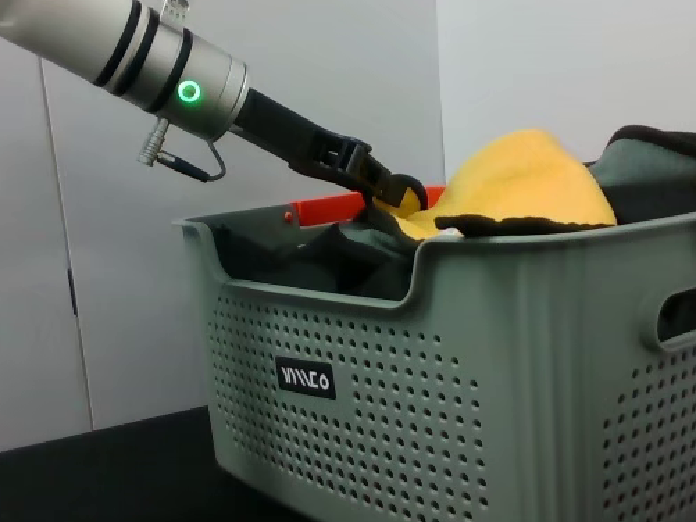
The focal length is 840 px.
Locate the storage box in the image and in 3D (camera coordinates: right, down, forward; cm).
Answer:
(475, 394), at (6.4, 6.7, 42.1)

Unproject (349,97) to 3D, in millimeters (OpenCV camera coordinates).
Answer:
(1, -165, 848)

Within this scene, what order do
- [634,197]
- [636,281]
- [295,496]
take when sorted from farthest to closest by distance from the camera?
[295,496]
[634,197]
[636,281]

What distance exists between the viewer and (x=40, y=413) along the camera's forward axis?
75.2 cm

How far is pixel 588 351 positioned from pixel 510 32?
461mm

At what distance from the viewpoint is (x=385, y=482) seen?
1.572ft

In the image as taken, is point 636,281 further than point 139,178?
No

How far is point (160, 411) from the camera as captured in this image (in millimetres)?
801

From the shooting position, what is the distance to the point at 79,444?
2.414ft

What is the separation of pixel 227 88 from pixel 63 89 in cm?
30.0

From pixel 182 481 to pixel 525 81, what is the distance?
457 millimetres

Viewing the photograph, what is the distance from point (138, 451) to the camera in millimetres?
710

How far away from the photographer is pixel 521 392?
0.405 metres

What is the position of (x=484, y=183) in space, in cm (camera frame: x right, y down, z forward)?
(9.0, -5.1, 55.3)

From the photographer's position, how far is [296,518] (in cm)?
55.7

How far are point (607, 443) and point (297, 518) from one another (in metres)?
0.227

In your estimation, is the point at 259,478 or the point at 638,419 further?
the point at 259,478

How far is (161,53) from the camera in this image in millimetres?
461

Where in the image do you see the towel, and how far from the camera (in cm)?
(523,181), 51.8 cm
